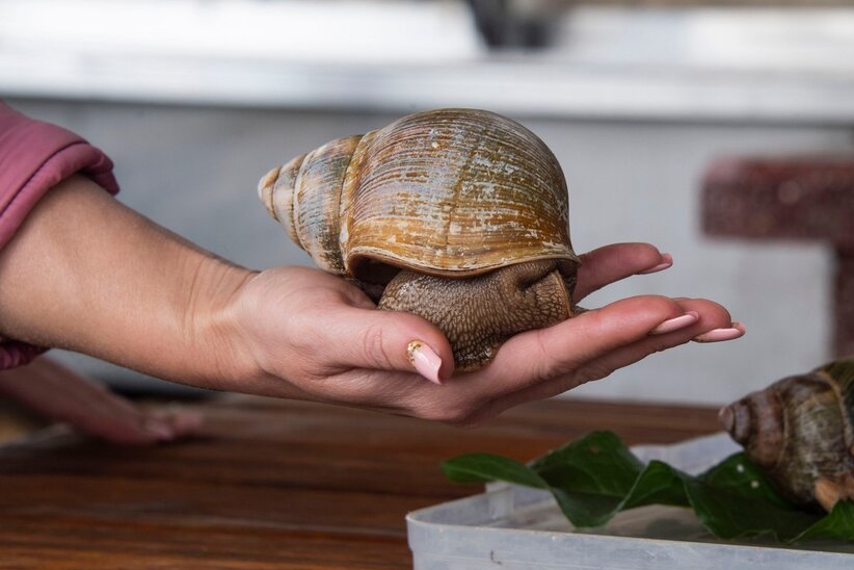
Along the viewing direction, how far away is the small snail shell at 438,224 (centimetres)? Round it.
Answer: 74
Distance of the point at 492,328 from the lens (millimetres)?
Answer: 769
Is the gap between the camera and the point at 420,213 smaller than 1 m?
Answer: yes
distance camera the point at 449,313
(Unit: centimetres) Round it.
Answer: 76
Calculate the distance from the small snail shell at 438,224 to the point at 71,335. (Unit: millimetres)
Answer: 157
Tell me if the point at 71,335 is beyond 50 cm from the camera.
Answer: yes
